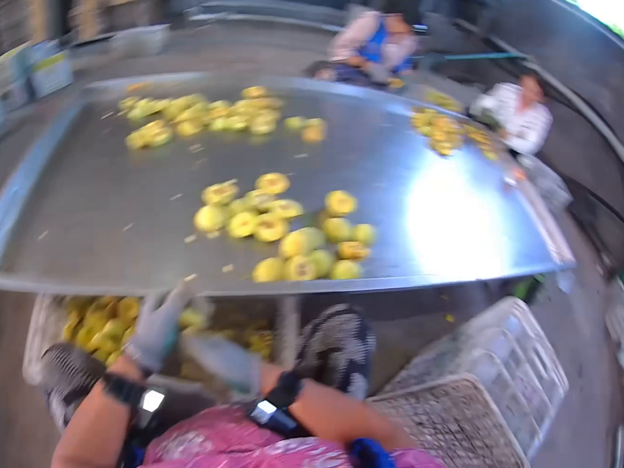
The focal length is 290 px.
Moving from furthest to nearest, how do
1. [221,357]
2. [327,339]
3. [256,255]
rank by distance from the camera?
1. [256,255]
2. [327,339]
3. [221,357]

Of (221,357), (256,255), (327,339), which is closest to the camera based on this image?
(221,357)

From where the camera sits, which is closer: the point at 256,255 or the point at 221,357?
the point at 221,357

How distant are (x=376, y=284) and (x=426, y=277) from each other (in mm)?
171

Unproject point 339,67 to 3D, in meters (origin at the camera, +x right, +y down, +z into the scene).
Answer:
(0.172, -0.869, 1.333)

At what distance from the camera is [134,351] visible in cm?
31.0

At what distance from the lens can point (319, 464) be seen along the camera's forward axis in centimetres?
22.2

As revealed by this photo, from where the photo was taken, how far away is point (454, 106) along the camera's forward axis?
1638 millimetres

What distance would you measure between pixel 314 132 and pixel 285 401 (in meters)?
0.865

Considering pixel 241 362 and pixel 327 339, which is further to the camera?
pixel 327 339

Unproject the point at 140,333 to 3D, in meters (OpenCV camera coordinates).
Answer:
(-0.228, 0.134, 0.321)

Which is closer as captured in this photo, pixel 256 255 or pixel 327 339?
pixel 327 339

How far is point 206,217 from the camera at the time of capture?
62.6 cm

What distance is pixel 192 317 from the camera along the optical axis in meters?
0.364

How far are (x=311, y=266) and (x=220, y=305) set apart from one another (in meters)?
0.454

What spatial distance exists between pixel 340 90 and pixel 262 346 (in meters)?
1.487

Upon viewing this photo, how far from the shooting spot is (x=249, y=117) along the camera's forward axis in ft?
2.975

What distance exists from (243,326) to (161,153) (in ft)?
1.982

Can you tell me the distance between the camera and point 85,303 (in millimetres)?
625

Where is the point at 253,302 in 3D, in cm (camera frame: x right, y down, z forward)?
(-18.3, 21.7, 87.9)

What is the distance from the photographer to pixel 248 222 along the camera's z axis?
610 mm

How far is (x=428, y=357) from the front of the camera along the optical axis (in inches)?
30.72

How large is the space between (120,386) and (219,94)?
46.43 inches
